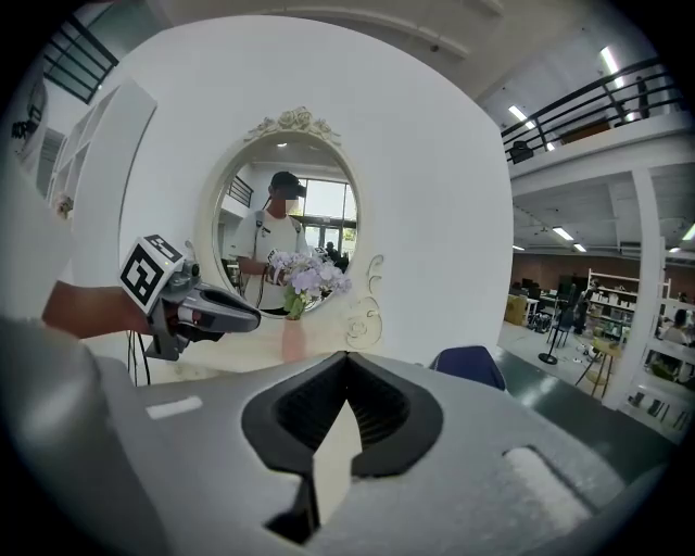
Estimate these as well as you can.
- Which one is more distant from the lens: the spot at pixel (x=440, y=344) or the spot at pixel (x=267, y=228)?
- the spot at pixel (x=440, y=344)
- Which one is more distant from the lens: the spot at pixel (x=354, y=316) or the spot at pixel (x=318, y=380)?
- the spot at pixel (x=354, y=316)
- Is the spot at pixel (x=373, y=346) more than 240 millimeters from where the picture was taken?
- yep
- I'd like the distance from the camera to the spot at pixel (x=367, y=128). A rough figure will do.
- 421 millimeters
